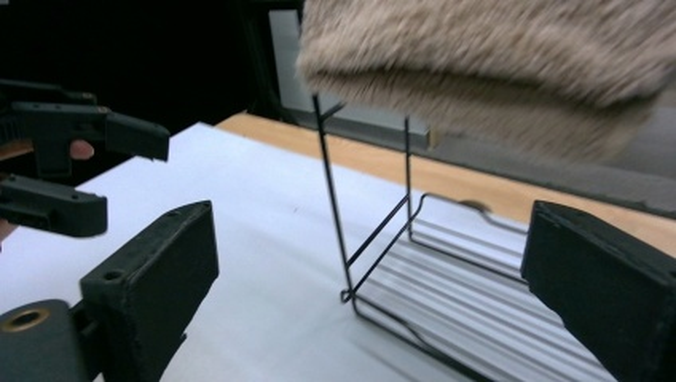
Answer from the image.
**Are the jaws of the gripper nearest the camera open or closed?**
They're open

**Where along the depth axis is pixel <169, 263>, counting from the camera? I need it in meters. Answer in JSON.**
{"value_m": 0.070}

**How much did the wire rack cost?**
The photo doesn't show what the rack cost, so I can't tell.

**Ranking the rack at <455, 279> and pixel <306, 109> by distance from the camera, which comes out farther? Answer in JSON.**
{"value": "pixel <306, 109>"}

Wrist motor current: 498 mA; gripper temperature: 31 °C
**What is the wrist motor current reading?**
498 mA

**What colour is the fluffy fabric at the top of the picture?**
Beige or light brown

